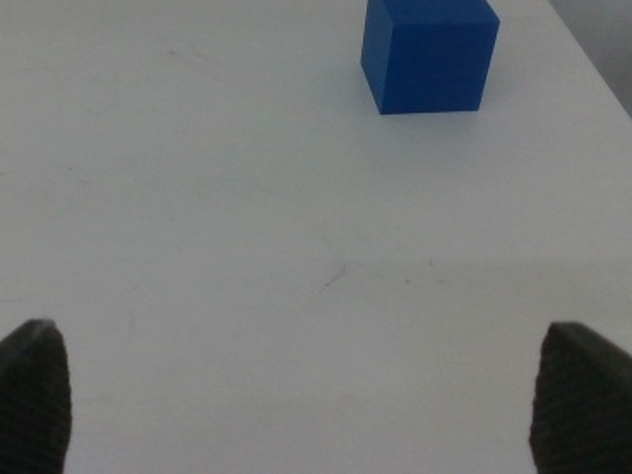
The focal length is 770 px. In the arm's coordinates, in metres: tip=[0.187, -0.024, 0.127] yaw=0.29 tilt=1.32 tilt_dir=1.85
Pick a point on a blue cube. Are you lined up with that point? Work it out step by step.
Blue cube: pixel (429, 41)
Where the gripper would land if lowered vertically: below the image
Error right in the image ≈ 0.071 m
Error up in the image ≈ 0.248 m
Image right, in the arm's axes = (cos(yaw), sin(yaw)) = (cos(0.29), sin(0.29)) = (0.958, 0.286)
Image up, in the arm's axes = (-sin(yaw), cos(yaw)) = (-0.286, 0.958)
Move = error right × image right + error up × image up = 0.071 × (0.958, 0.286) + 0.248 × (-0.286, 0.958) = (-0.003, 0.258) m
Goal = tip + move = (0.187, -0.024) + (-0.003, 0.258) = (0.184, 0.234) m
Distance to move = √((-0.003)² + 0.258²) = 0.258 m
Lined up (within 0.02 m)? 0.258 ≥ 0.02, so no
